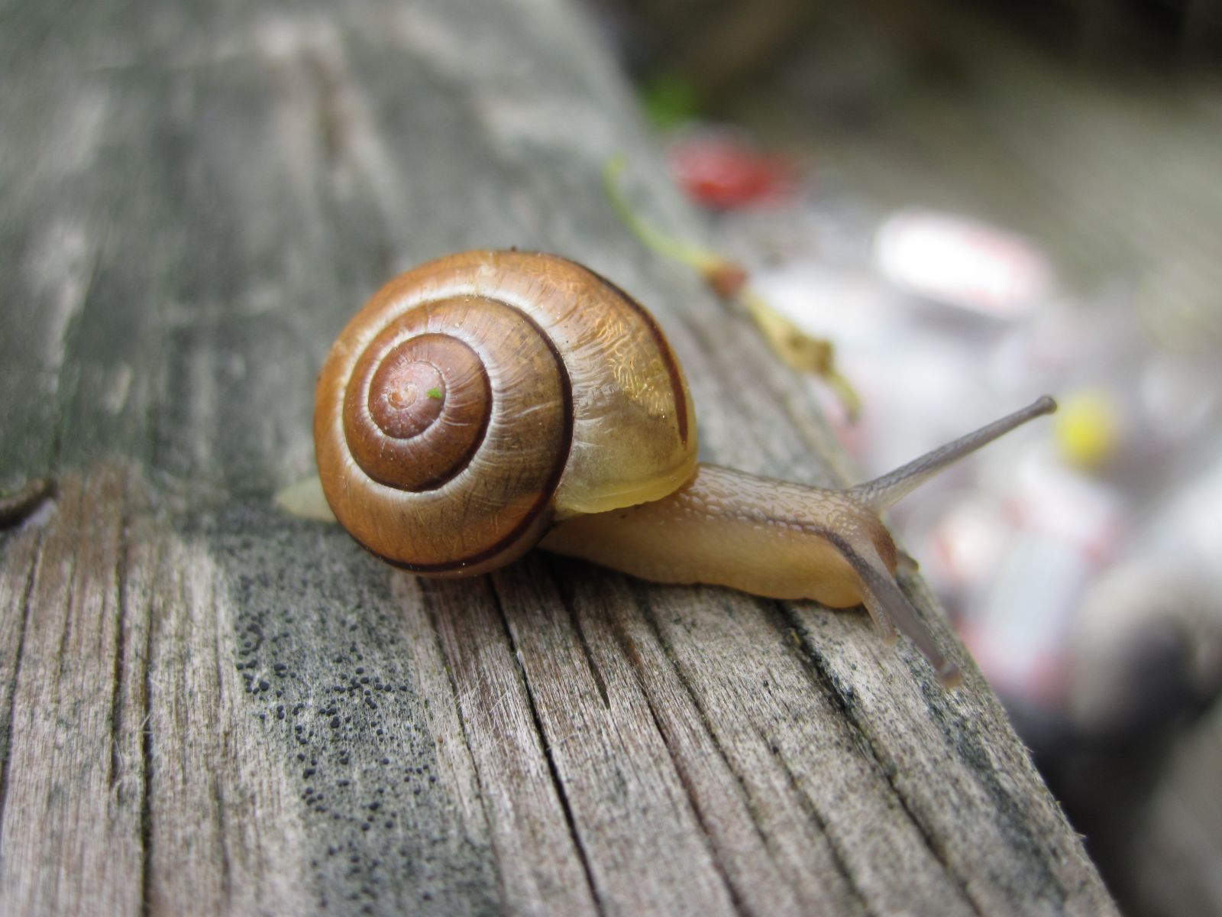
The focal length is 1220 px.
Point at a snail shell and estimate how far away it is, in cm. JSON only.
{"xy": [494, 409], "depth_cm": 6.5}
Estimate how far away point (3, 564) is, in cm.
6.6
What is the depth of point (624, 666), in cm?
6.3
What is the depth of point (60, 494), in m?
0.069
